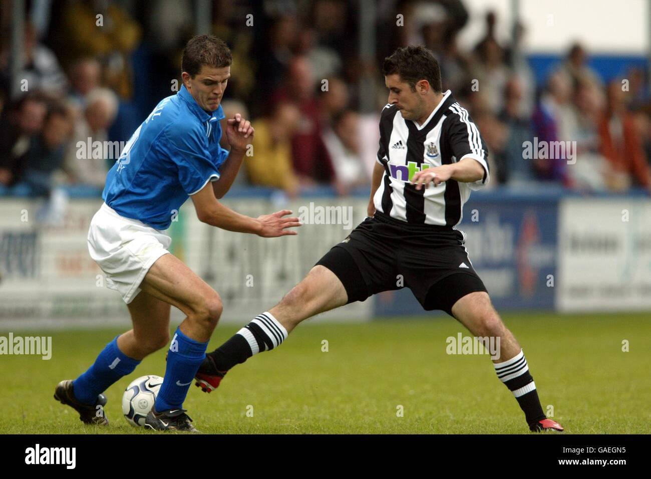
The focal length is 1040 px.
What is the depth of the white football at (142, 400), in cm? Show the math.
Opposite edges: (152, 374), (132, 425)
Actual size ≈ 34.1 cm
Apparent size = √((152 - 132)² + (425 - 374)²) = 55 px
Distance from the camera = focal length × actual size / apparent size = 1040 × 34.1 / 55 = 644.8 cm
